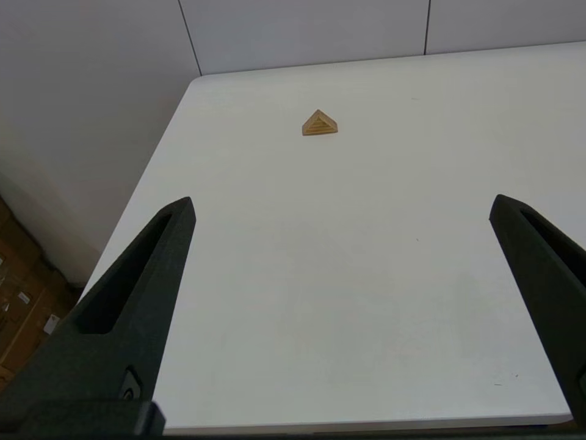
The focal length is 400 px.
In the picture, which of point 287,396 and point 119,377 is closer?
point 119,377

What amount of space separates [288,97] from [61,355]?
593 millimetres

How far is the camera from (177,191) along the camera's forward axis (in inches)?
18.93

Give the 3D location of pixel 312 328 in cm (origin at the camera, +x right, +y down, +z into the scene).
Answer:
(1.6, 8.9, 32.2)

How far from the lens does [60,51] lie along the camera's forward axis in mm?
707

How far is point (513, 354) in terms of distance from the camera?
0.925ft

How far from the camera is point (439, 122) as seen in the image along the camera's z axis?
515 mm

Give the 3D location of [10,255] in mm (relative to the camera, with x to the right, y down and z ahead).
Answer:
(-747, 93, 1086)

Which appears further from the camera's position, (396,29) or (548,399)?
(396,29)

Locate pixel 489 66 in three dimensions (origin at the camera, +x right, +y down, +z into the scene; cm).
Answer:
(31.7, -24.7, 61.5)

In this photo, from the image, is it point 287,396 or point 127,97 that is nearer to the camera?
point 287,396

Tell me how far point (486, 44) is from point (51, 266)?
1.298 metres

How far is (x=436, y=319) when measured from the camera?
311 millimetres

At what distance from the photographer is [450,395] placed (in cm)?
26.8

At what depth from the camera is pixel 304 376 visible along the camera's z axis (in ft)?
0.965

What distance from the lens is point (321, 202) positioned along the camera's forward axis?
432mm

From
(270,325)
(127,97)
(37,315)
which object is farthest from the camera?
(37,315)

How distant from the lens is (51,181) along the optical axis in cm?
91.9

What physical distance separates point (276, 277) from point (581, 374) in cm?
30.1

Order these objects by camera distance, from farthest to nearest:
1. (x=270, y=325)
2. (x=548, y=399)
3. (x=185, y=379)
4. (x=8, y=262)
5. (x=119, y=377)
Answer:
(x=8, y=262), (x=270, y=325), (x=185, y=379), (x=548, y=399), (x=119, y=377)

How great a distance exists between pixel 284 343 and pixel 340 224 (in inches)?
5.52

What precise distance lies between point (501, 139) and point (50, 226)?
1133 millimetres

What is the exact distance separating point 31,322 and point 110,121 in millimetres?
716
